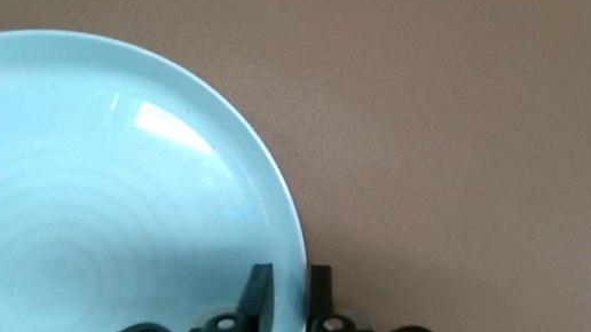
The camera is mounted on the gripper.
How far is the plate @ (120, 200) displaced sideways from the gripper fingers?
A: 6.6 cm left
B: 6.6 cm right
-> A
How far above or below the gripper's pointing line is the plate in the wrist camera image?
A: 3.4 cm up
B: 3.4 cm down
-> A
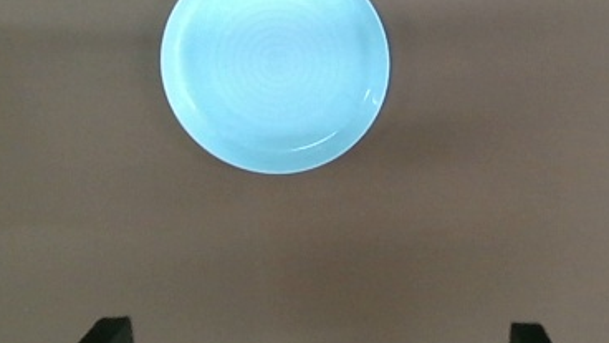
How far is the pale blue plate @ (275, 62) displaced sideways from the gripper fingers?
A: 6.5 cm right
B: 6.5 cm left
-> B
How far above or below the gripper's pointing line is the pale blue plate in the wrist camera image?
A: 5.2 cm up
B: 5.2 cm down
-> A
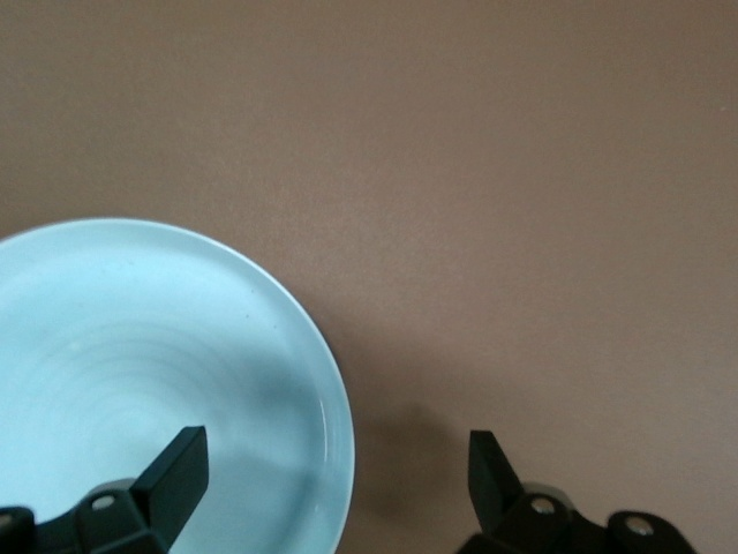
How far is the plate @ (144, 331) displaced sideways from the gripper fingers?
A: 8.6 cm left
B: 8.6 cm right
-> A
How far above or below the gripper's pointing line is the plate in the wrist camera image?
A: 3.4 cm up
B: 3.4 cm down
-> A
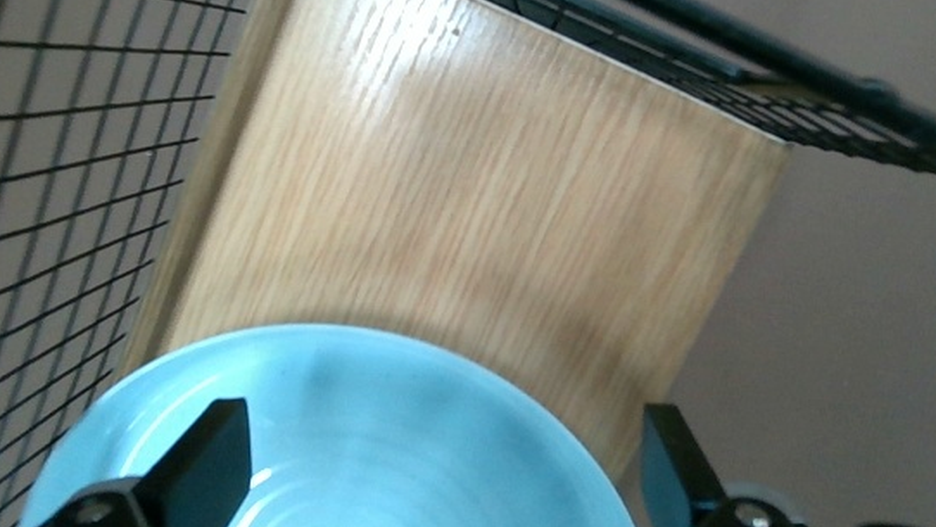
How far is the pale blue plate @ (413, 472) displaced sideways from the gripper fingers?
-> 1.3 cm left
How far above or below the gripper's pointing line is the pale blue plate in the wrist camera image?
A: 2.7 cm down
B: 2.7 cm up
-> A
